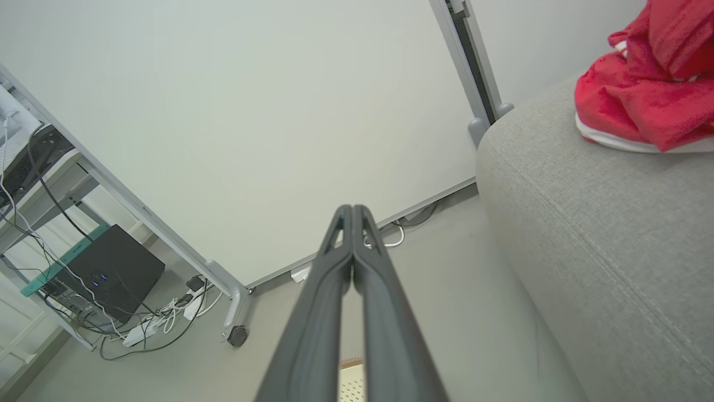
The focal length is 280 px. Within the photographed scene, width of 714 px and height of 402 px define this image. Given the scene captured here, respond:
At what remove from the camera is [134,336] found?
1.34 m

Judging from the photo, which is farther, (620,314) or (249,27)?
(249,27)

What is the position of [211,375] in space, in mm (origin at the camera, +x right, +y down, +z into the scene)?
(-466, 574, 870)

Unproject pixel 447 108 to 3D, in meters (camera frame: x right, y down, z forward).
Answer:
(0.240, -0.237, 0.699)

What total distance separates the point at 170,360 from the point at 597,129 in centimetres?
145.1

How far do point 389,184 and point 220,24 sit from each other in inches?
22.62

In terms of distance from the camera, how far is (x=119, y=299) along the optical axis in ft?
5.23

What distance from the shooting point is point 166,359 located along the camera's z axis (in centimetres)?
108.8

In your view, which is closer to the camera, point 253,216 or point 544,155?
point 544,155

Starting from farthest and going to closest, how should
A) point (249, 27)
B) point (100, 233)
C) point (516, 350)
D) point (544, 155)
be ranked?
point (100, 233) > point (249, 27) > point (516, 350) > point (544, 155)

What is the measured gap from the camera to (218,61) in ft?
2.10

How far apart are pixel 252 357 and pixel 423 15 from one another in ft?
3.41

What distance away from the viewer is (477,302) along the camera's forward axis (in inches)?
23.41

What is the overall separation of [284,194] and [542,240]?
68.6 centimetres

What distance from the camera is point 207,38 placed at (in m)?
0.61

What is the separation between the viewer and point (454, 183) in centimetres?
81.4

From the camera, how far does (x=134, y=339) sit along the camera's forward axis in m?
1.33

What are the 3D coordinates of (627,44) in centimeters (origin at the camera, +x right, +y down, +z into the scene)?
(23.0, -13.0, 21.3)

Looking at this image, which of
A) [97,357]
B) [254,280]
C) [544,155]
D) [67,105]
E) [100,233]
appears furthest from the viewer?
[100,233]

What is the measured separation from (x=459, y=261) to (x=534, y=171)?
17.38 inches

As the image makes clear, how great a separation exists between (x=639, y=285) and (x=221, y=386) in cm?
100.5

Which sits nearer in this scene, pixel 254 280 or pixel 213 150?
pixel 213 150

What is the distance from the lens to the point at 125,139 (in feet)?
2.41
